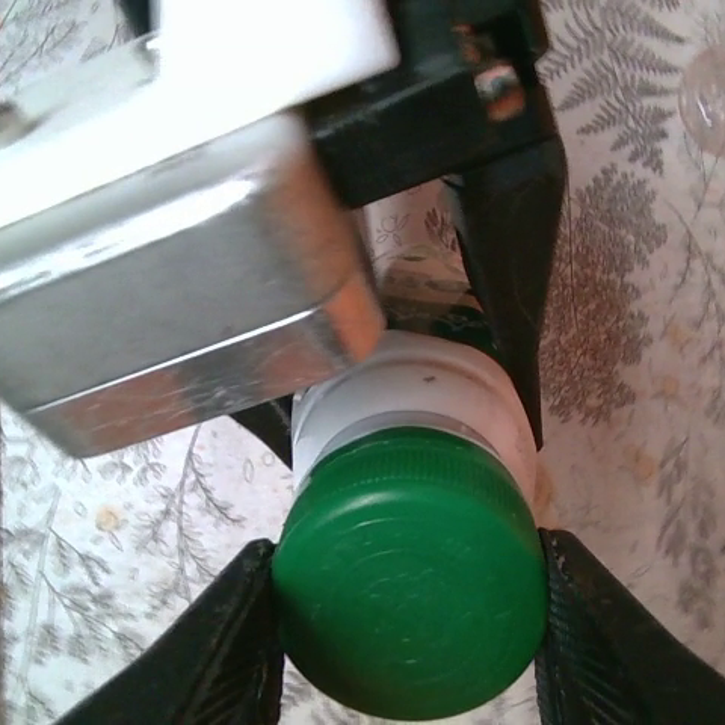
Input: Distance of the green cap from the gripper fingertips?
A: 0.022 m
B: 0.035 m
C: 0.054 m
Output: A
